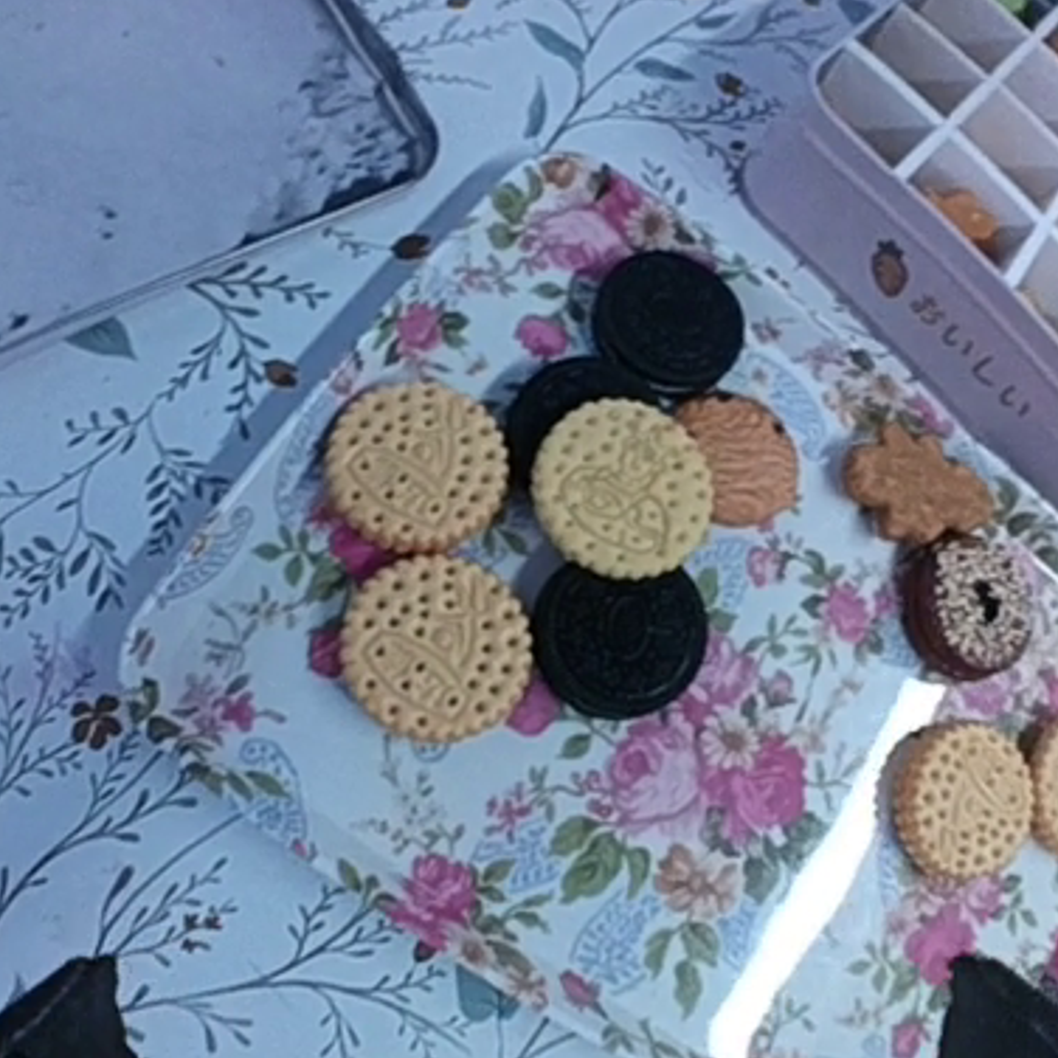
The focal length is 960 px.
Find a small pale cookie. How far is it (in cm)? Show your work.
Position in the image: (434, 642)
Opposite edges: (341, 649), (530, 649)
Size in pixels = 530 − 341 = 189 px
True size ≈ 4.7 cm
Depth = focal length × true size / size in pixels = 960 × 4.7 / 189 = 23.9 cm
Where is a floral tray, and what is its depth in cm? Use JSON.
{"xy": [766, 960], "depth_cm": 24.4}
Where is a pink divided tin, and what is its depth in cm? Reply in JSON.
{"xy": [983, 99], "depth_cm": 28.6}
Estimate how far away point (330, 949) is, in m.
0.226
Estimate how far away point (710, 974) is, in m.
0.240
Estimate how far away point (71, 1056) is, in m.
0.078
